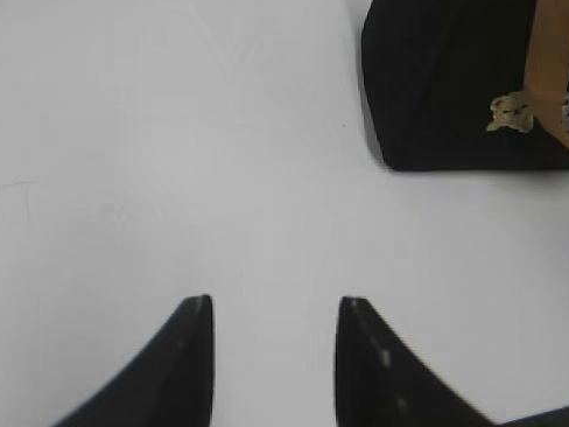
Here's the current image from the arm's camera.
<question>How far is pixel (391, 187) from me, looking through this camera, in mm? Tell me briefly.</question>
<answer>Around 399 mm.</answer>
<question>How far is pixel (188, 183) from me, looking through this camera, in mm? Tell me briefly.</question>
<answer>Around 397 mm.</answer>
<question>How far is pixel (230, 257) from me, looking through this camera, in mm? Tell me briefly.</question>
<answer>Around 370 mm.</answer>
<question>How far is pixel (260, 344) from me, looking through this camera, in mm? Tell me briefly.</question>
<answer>Around 342 mm.</answer>
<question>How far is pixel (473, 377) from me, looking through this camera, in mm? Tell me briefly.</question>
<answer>Around 337 mm.</answer>
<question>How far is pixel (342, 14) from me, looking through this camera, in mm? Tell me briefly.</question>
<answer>Around 484 mm.</answer>
